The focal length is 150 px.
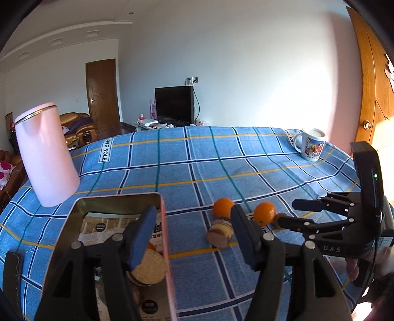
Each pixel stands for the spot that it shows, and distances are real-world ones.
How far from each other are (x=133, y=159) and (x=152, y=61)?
2.496 meters

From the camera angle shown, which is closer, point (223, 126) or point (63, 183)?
point (63, 183)

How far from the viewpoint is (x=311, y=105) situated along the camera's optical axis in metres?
0.808

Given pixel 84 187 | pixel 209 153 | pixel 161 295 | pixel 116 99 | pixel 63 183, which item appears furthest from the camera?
pixel 116 99

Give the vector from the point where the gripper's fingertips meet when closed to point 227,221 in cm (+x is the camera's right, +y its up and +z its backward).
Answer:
(4.6, -3.3, -5.2)

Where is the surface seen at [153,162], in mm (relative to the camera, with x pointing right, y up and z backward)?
(-98, 17, -368)

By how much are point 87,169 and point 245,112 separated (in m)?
1.346

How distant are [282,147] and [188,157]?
32.2cm

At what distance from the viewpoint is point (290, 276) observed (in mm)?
123

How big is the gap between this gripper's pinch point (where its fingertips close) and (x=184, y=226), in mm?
98

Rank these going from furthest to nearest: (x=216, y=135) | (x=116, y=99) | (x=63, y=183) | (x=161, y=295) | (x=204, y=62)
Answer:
(x=116, y=99) → (x=204, y=62) → (x=216, y=135) → (x=63, y=183) → (x=161, y=295)

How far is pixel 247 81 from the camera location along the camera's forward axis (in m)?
1.140

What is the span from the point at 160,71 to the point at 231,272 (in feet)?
8.190

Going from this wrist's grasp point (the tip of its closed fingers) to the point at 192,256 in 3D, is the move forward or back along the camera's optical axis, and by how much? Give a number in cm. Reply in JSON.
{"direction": "forward", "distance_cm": 4.0}

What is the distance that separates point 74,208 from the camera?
0.176 m

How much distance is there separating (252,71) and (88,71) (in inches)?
158.08

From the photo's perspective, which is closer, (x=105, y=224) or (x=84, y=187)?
(x=105, y=224)

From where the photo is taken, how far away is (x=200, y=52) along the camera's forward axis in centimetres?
133.8

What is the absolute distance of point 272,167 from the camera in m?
0.356

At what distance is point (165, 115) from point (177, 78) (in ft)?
1.838

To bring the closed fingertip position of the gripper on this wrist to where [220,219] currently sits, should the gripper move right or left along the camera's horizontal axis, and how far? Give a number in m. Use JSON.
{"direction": "right", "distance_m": 0.037}

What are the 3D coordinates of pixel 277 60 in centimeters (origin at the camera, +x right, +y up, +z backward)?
(69.1, 88.2, -84.0)

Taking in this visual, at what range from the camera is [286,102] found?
0.969m

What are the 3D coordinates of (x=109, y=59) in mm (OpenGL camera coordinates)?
(-2299, 3029, -2871)

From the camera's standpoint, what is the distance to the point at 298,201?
189 millimetres

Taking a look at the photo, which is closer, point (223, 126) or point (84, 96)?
point (223, 126)

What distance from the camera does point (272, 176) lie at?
12.71 inches
